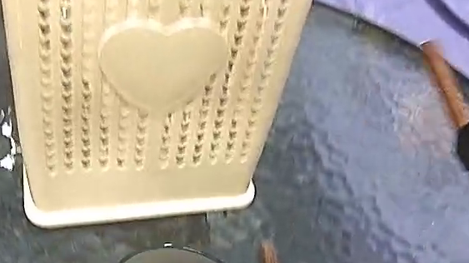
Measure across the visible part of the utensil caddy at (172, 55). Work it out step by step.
Real span ≈ 13.1 cm
Edge pixels: (10, 73), (298, 42)
Span in the image = sqrt((298 - 10)^2 + (73 - 42)^2) = 290 px
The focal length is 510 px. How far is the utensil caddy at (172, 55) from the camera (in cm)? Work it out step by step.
Depth = focal length * real span / span in the image = 510 * 13.1 / 290 = 23.0 cm
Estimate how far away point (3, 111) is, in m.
0.35
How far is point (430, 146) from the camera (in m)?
0.38
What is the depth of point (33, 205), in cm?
27.5
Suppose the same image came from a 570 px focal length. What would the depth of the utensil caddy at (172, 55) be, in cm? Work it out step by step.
Depth = focal length * real span / span in the image = 570 * 13.1 / 290 = 25.7 cm
